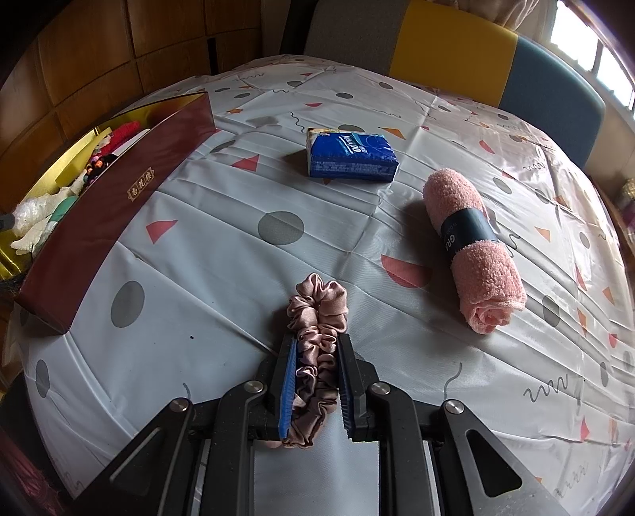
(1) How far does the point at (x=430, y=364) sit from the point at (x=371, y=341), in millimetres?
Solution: ~38 mm
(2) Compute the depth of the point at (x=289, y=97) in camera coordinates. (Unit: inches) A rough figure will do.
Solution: 12 in or so.
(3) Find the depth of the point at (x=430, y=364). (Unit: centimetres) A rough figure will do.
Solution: 12 cm.
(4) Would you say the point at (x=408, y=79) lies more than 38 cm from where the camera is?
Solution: yes
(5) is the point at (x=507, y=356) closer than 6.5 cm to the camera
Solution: no
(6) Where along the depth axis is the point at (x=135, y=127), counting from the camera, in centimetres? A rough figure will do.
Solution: 21 cm, roughly.
